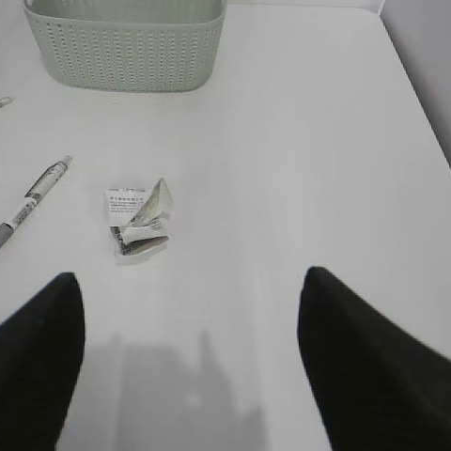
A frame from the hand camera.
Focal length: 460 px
What's the fingertip-to-target distance if the target is the crumpled waste paper at [136, 223]? Report lengths in centimetres. -> 27.9
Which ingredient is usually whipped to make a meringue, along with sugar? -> Egg whites
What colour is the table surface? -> The table surface is white.
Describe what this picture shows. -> A white table seen from above two dark gripper fingers, with a crumpled wrapper or piece of paper, a pen-like object at the left and a grey-green basket at the back.
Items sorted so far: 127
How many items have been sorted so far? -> So far, 127 items have been sorted.
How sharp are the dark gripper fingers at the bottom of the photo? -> Rather blurry
